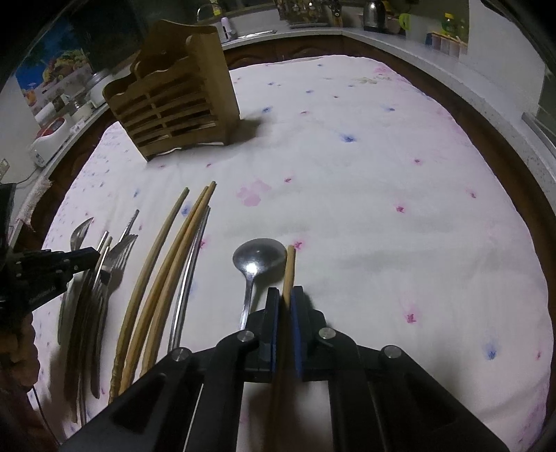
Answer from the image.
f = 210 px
- the point at (385, 272) depth estimate: 4.9 inches.
- the point at (376, 185) distance from viewpoint: 6.4 inches.
- the point at (301, 66) z-depth: 14.1 inches.
- far object the point at (125, 250) vs the point at (411, 284): The point at (125, 250).
- sensor-to-point at (152, 78) distance: 5.9 inches.
- camera range to the point at (303, 182): 7.0 inches.
